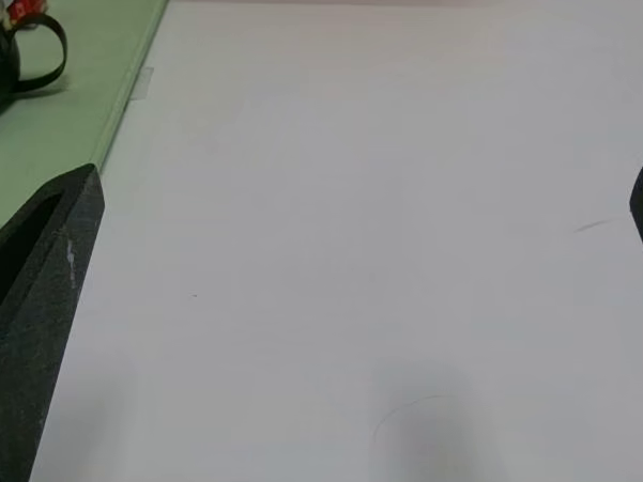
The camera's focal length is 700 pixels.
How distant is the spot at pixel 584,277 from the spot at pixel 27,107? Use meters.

0.258 m

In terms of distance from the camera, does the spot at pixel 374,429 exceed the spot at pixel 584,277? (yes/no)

no

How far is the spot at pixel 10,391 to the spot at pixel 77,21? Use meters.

0.354 m

